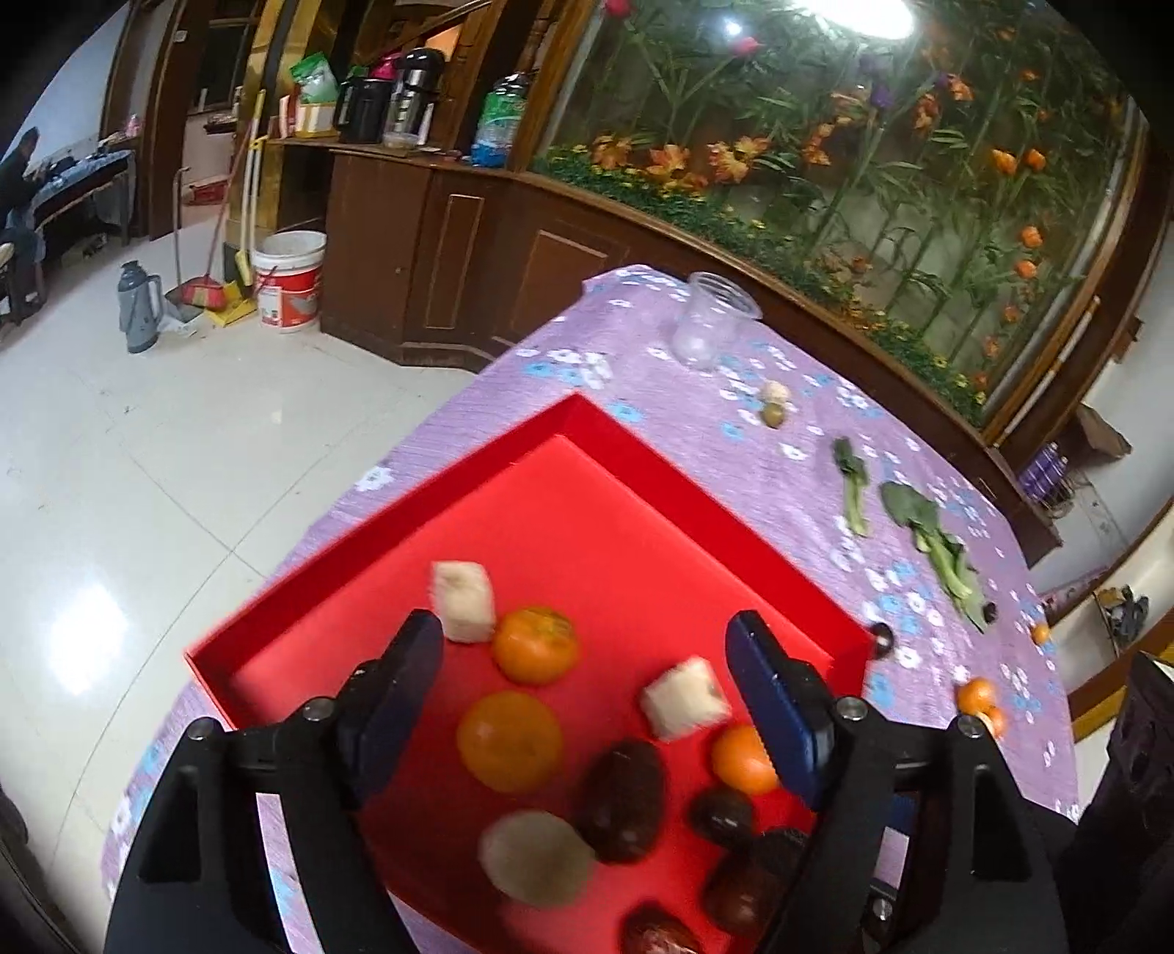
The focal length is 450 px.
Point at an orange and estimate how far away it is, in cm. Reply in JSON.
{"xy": [534, 644], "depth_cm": 15.8}
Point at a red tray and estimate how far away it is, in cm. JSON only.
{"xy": [602, 426], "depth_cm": 25.8}
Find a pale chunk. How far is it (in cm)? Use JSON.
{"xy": [463, 591], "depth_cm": 15.8}
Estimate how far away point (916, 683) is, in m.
0.254
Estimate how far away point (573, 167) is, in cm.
108.8
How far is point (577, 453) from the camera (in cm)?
27.2
